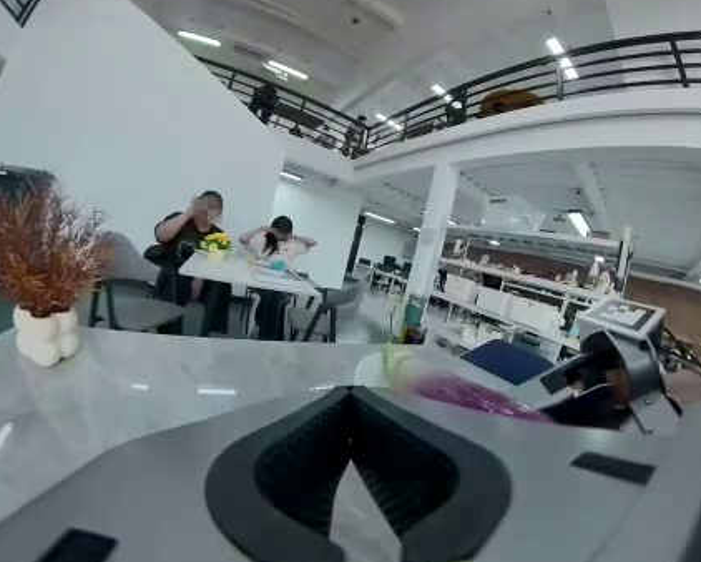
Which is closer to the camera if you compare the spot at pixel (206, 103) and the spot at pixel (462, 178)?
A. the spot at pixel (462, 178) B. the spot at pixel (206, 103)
B

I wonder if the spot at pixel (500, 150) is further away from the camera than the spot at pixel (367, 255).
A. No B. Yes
A

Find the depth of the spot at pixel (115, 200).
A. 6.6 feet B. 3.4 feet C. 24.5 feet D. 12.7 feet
A

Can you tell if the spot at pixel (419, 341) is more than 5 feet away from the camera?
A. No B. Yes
B

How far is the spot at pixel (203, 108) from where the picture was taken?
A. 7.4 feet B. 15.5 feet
A

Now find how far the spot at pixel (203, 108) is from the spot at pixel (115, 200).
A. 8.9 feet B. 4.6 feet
B

